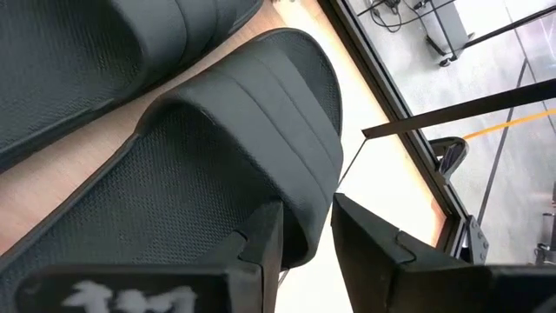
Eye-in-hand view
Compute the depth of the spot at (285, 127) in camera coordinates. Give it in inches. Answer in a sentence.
The spot at (285, 127) is at a depth of 5.1 inches.
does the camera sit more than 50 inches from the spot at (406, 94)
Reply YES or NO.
YES
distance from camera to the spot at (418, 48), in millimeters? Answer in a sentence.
The spot at (418, 48) appears at a camera distance of 2244 millimeters.
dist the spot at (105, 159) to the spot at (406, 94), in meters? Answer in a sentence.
The spot at (105, 159) and the spot at (406, 94) sit about 2.223 meters from each other.
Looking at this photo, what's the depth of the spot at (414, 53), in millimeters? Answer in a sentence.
The spot at (414, 53) sits 2204 millimeters from the camera.
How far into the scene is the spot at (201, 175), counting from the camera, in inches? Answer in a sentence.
The spot at (201, 175) has a depth from the camera of 5.1 inches.
